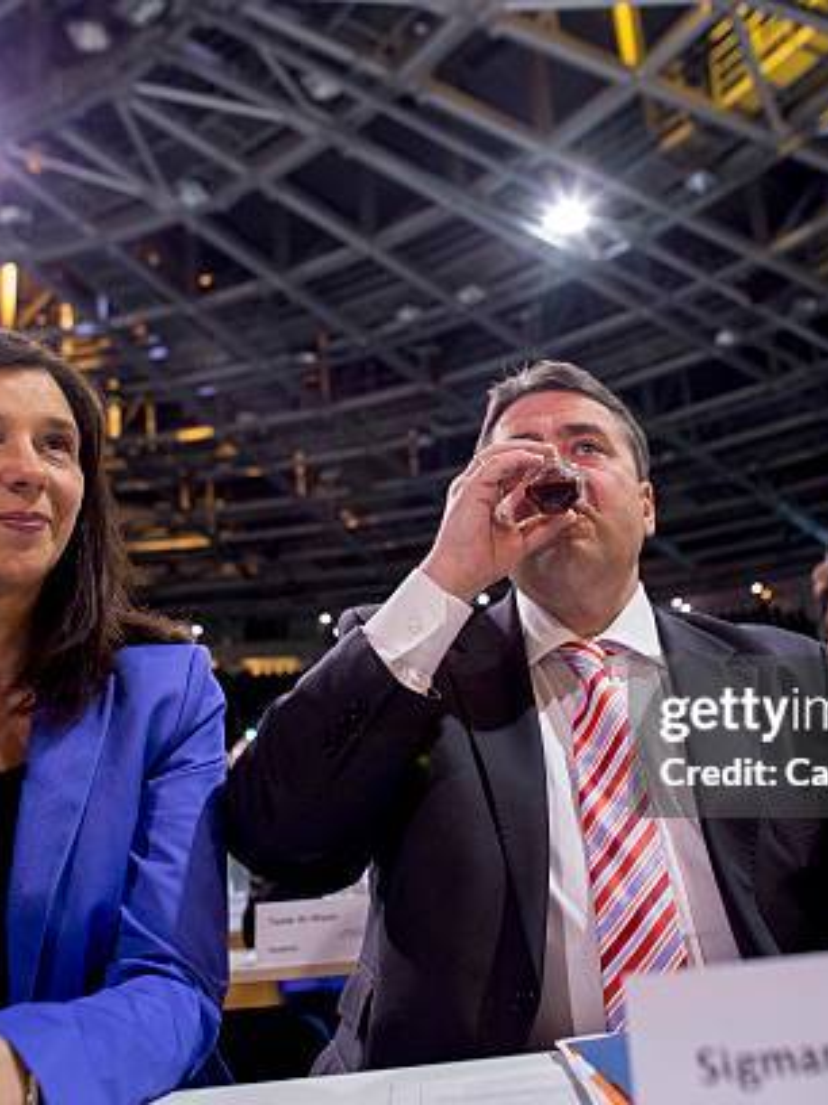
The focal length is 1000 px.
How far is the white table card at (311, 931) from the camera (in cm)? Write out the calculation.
Endpoints: (254, 934), (366, 923)
Real size ~ 26.0 cm
Apparent size = sqrt((366 - 254)**2 + (934 - 923)**2) = 113 px
Depth = focal length * real size / apparent size = 1000 * 26.0 / 113 = 230.1 cm
